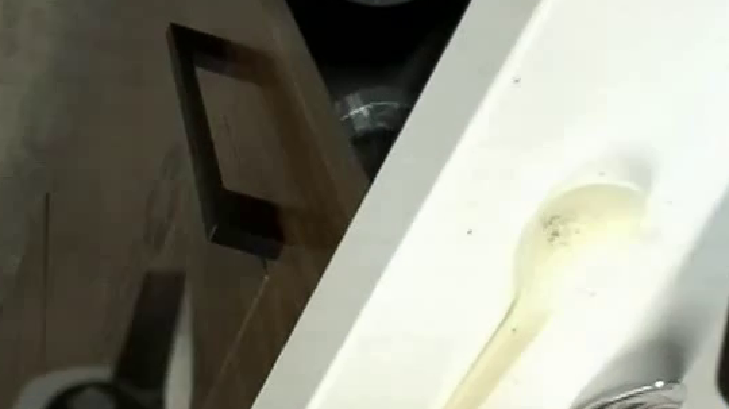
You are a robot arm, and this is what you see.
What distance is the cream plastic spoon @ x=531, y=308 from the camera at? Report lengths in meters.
The camera is 0.358 meters from the cream plastic spoon @ x=531, y=308.
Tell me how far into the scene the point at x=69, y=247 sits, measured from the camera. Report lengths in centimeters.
The camera is 100.9 centimeters from the point at x=69, y=247.
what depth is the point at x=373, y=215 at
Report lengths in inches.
Approximately 13.7 inches.
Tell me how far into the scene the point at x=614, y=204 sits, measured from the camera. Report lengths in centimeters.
It's roughly 33.9 centimeters from the lens.
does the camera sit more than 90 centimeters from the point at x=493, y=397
Nope.
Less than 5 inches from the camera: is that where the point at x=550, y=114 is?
Nope.
